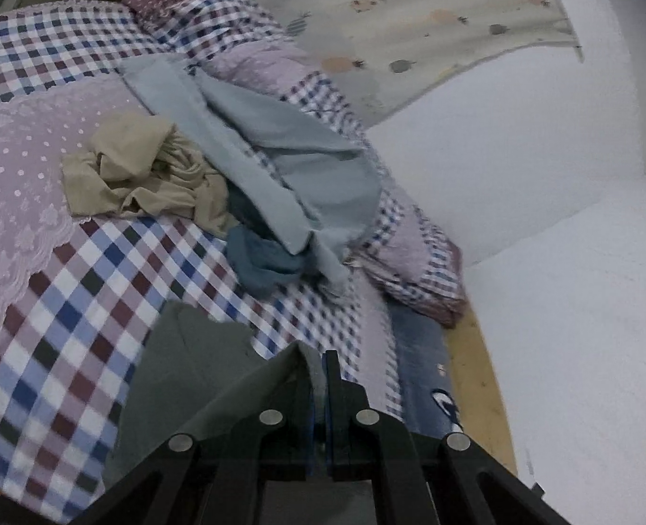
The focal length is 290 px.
- proximity winner the spot at (530,357) vs the crumpled beige garment: the crumpled beige garment
- pixel of the white wall: (534,145)
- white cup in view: no
